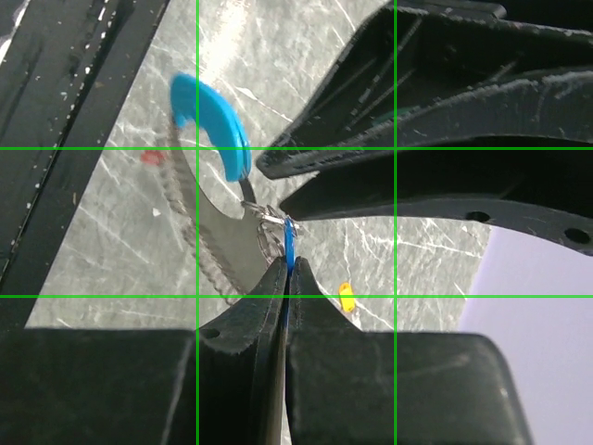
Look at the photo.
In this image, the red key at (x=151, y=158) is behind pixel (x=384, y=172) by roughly 9.6 inches.
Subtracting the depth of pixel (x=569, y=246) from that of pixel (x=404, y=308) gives 20.7 inches.
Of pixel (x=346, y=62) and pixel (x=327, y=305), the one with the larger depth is pixel (x=346, y=62).
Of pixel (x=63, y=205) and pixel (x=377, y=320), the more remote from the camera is pixel (x=377, y=320).
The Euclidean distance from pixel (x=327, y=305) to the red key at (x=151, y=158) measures 14.2 inches.
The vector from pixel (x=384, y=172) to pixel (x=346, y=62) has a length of 1.9 inches.
